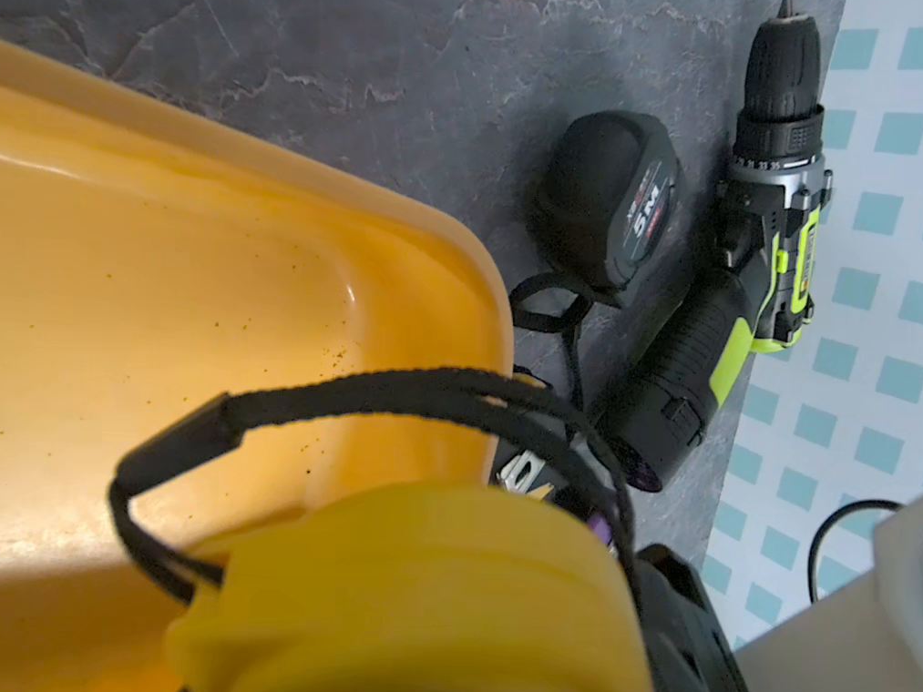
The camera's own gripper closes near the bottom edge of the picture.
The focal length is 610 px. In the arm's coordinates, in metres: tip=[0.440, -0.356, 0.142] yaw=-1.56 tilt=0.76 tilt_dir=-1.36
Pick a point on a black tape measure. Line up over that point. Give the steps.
Black tape measure: at (613, 205)
Going straight down, the gripper lands at: (145, 414)
Gap right in the picture ≈ 0.168 m
Gap up in the picture ≈ 0.045 m
Picture right, in the arm's axes = (cos(yaw), sin(yaw)) = (cos(-1.56), sin(-1.56)) = (0.011, -1.000)
Picture up, in the arm's axes = (-sin(yaw), cos(yaw)) = (1.000, 0.011)
Move = gap right × picture right + gap up × picture up = 0.168 × (0.011, -1.000) + 0.045 × (1.000, 0.011) = (0.047, -0.168) m
Target = tip + move = (0.440, -0.356) + (0.047, -0.168) = (0.487, -0.524) m
Distance to move = √(0.047² + (-0.168)²) = 0.174 m
Lined up before moving (within 0.02 m)? 0.174 ≥ 0.02, so no
